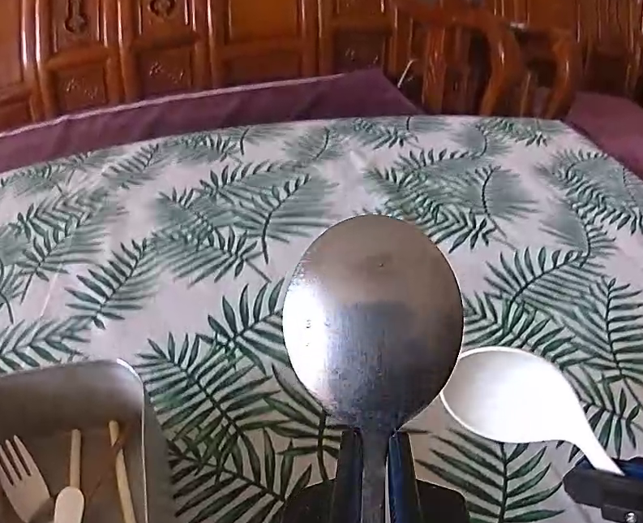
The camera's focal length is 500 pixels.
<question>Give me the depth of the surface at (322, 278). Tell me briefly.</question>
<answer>Maybe 11.6 centimeters.</answer>
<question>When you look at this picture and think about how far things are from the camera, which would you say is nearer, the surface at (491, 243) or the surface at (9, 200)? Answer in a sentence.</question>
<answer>The surface at (491, 243) is in front.</answer>
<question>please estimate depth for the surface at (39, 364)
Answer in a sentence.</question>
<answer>The depth is 29.6 centimeters.</answer>
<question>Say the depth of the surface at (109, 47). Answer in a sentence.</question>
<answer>I'd estimate 107.0 centimeters.</answer>
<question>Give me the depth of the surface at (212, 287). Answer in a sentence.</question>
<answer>The surface at (212, 287) sits about 35.9 centimeters away.</answer>
